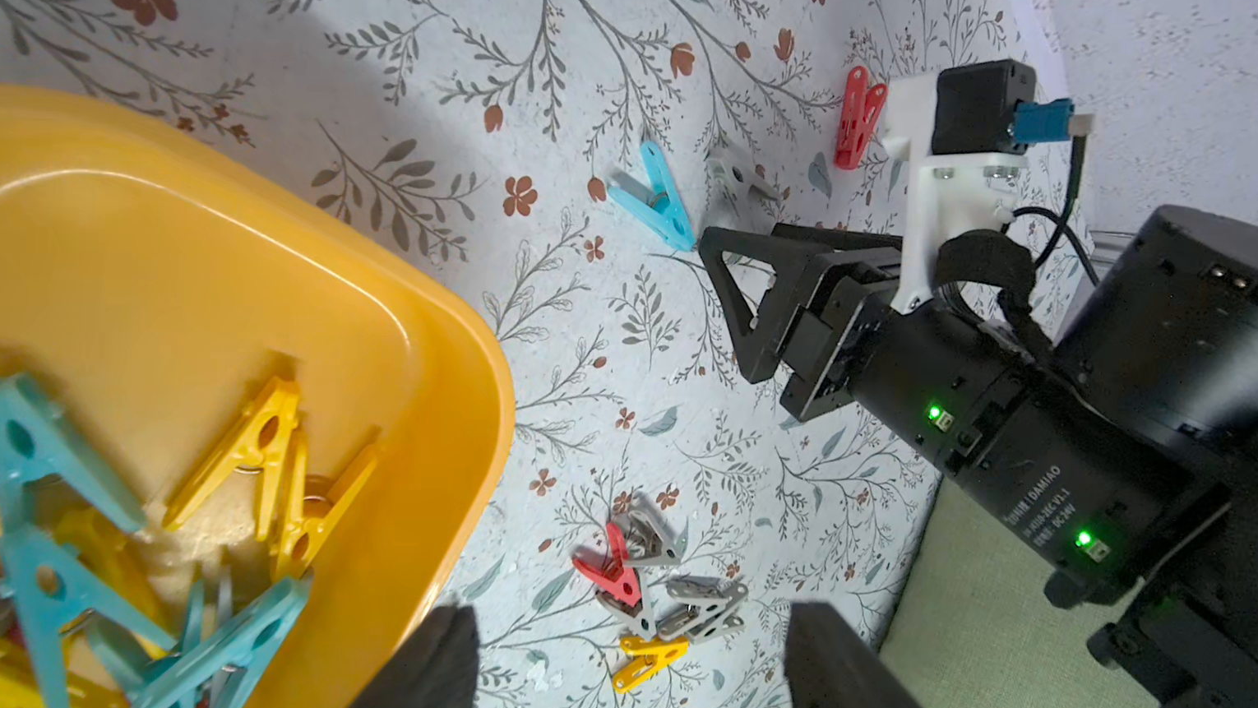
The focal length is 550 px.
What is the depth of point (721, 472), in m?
0.371
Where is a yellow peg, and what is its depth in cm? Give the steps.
Pixel: (84, 529)
Opposite edges: (65, 514), (161, 602)
Size in the image = sqrt((161 - 65)^2 + (602 - 514)^2) = 130 px
Real size: about 4.3 cm
Depth = focal length * real size / size in the image = 550 * 4.3 / 130 = 18.2 cm
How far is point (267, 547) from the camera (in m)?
0.209
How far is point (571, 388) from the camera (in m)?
0.282
